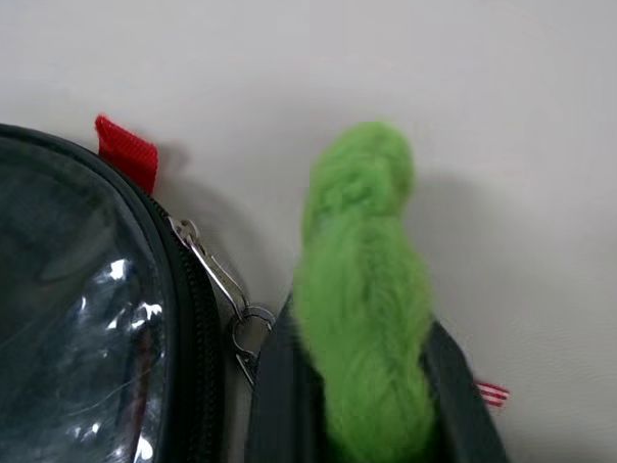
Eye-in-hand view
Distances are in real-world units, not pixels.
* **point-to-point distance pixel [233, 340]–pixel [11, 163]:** 8.4 cm
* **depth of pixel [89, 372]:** 9.1 cm
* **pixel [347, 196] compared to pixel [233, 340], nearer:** pixel [347, 196]
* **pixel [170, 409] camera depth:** 8.1 cm
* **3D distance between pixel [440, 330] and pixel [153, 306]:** 6.1 cm
